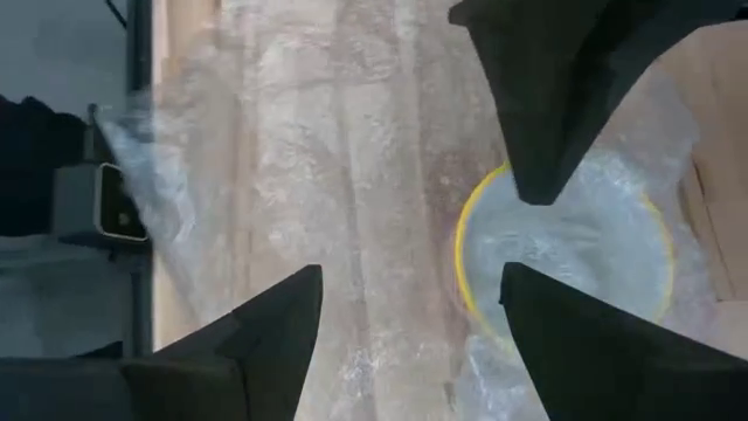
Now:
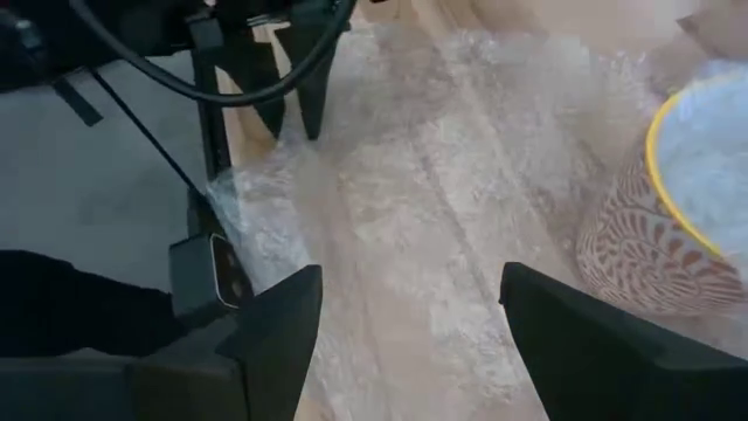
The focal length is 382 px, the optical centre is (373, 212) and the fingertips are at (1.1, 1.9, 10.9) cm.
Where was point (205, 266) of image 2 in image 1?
[90, 193]
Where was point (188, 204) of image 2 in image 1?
[88, 123]
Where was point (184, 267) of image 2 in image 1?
[68, 192]
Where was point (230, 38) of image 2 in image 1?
out of view
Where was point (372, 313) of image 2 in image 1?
[252, 273]
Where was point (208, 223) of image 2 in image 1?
[101, 150]
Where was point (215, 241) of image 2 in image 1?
[105, 170]
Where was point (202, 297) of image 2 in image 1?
[82, 224]
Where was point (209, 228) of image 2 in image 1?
[101, 156]
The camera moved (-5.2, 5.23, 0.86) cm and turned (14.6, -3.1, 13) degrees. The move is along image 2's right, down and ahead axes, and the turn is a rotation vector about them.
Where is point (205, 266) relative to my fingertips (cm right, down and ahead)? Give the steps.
Same point in image 1: (90, 193)
Lens distortion: small
Corrected for the turn = (90, 193) rotated by (-14.6, 3.1, -13) degrees = (124, 352)
Parallax in y = 352 − 266 = 86 px
Pixels from centre = 352 − 212 = 140 px
Depth = (focal length × move down − pixels from centre × move ahead) / parallax = (382 × 5.23 − 140 × 0.86) / 86 = (1997.86 − 120.4) / 86 = 1877.46 / 86 = 21.8 cm
Right of the camera ≈ -9.8 cm
Down from the camera ≈ 3.1 cm
Offset = (right, down, depth) − fingertips = (-9.8, 3.1, 21.8) − (1.1, 1.9, 10.9) = (-10.9, 1.2, 10.9) cm
If I closed now, would that point be between the fingertips? no
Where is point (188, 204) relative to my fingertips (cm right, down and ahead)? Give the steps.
Same point in image 1: (88, 123)
Lens distortion: small
Corrected for the turn = (88, 123) rotated by (-14.6, 3.1, -13) degrees = (119, 283)
Parallax in y = 283 − 204 = 79 px
Pixels from centre = 283 − 212 = 71 px
Depth = (focal length × move down − pixels from centre × move ahead) / parallax = (382 × 5.23 − 71 × 0.86) / 79 = (1997.86 − 61.06) / 79 = 1936.8 / 79 = 24.5 cm
Right of the camera = (x − centre x) × depth / focal length = (188 − 373) × 24.5 / 382 = -11.9 cm
Down from the camera = (y − centre y) × depth / focal length = (204 − 212) × 24.5 / 382 = -0.5 cm
Offset = (right, down, depth) − fingertips = (-11.9, -0.5, 24.5) − (1.1, 1.9, 10.9) = (-13.0, -2.4, 13.6) cm
If I closed now, would that point be between the fingertips? no
